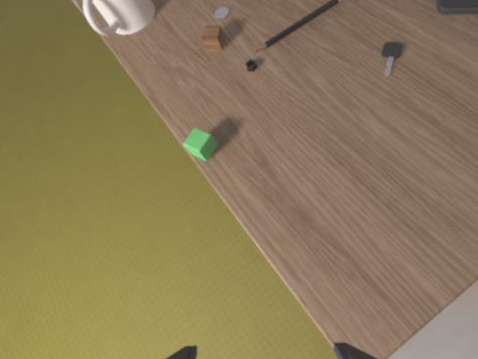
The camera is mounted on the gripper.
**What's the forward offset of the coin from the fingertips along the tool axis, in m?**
0.295

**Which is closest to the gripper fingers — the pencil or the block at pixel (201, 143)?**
block

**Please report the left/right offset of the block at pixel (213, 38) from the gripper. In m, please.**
0.050 left

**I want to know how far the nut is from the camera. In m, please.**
0.377

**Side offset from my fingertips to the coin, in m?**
0.041 left

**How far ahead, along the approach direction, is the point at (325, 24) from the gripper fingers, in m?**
0.245

